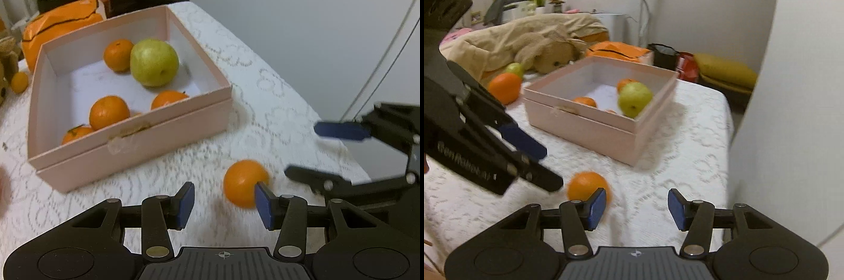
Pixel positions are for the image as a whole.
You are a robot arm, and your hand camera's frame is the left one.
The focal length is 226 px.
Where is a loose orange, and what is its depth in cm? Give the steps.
Position in the image: (244, 182)
Opposite edges: (231, 203), (258, 162)
Size in the image = sqrt((258 - 231)^2 + (203 - 162)^2) = 49 px
Actual size: about 4.2 cm
Depth = focal length * actual size / size in the image = 226 * 4.2 / 49 = 19.4 cm
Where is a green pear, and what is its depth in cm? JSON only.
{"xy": [154, 63], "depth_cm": 23.3}
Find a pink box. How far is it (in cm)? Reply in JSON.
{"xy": [139, 132], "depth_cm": 17.4}
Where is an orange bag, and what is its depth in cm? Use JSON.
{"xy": [61, 24], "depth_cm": 24.9}
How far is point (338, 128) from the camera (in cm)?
18.2
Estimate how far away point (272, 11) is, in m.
0.535
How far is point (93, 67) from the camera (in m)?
0.283
